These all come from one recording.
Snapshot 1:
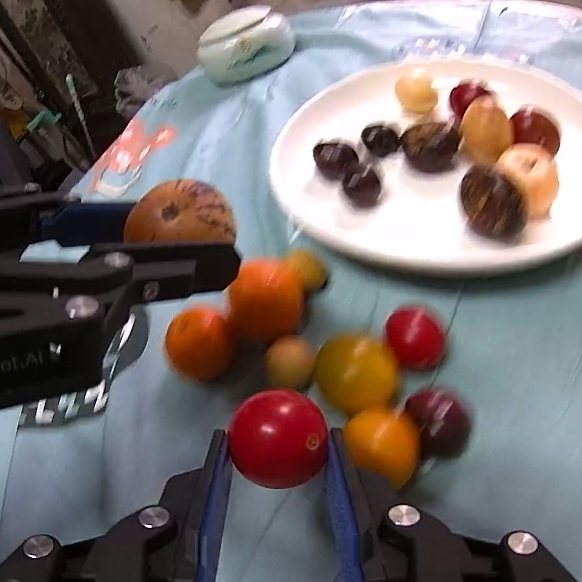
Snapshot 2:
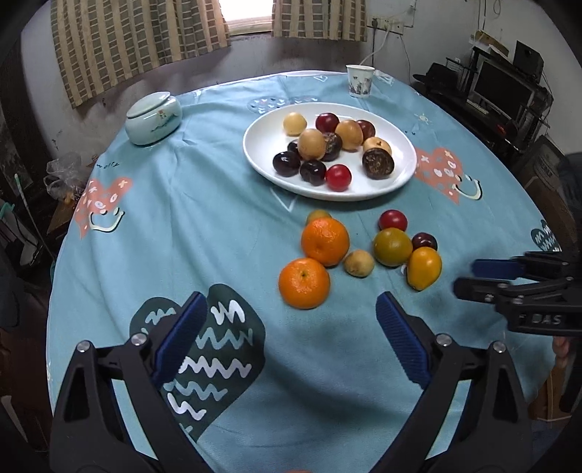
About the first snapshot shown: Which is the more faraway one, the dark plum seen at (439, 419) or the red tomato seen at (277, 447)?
The dark plum.

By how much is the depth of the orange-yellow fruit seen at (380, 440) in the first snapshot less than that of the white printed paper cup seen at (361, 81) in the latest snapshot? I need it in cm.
28.4 cm.

